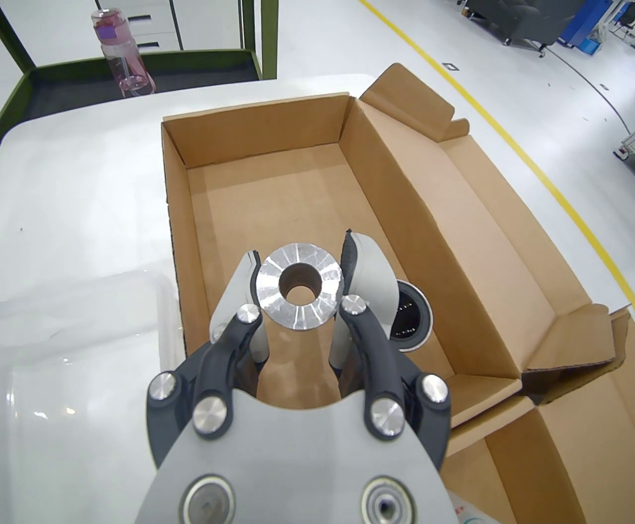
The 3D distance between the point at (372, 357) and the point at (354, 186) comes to 26 centimetres.
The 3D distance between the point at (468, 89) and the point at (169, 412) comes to 238 centimetres.
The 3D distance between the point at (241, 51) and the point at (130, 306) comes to 81 centimetres.
